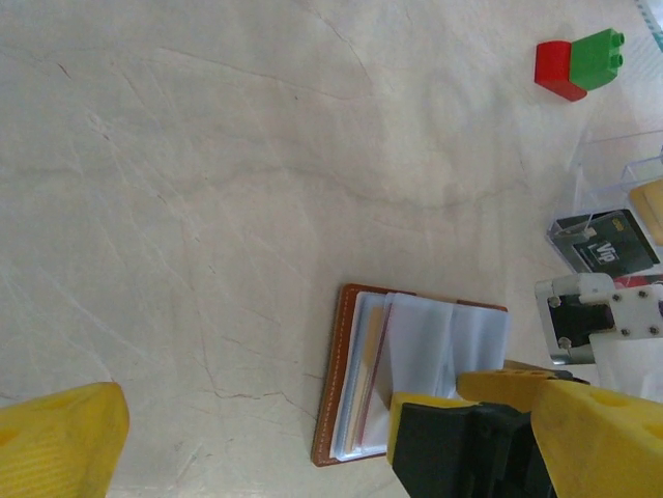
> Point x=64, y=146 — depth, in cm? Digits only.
15.8
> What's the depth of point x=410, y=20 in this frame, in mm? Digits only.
255
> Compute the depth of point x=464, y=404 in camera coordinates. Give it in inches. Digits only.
7.9
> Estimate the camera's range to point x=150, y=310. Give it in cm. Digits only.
17.7
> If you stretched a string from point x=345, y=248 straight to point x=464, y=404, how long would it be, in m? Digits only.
0.102
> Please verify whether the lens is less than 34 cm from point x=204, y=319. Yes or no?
yes
